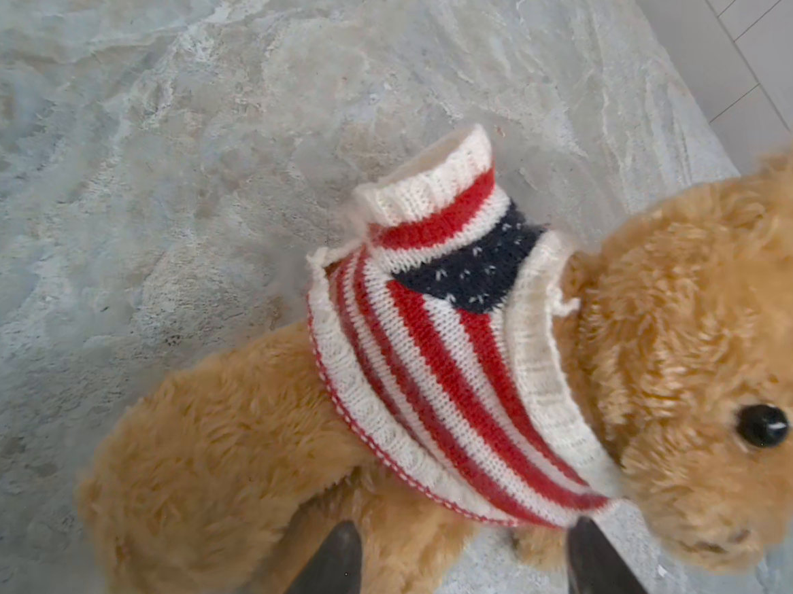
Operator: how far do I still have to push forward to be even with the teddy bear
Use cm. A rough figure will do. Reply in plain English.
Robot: Looking down the gripper's axis, the fingertips are behind the teddy bear by 4 cm.
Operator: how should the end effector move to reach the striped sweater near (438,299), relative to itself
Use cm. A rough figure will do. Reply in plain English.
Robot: Seen from the gripper's frame, the fingertips reach the striped sweater by moving 1 cm to the left, 2 cm up and 5 cm forward.
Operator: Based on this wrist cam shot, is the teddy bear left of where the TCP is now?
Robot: Nope.
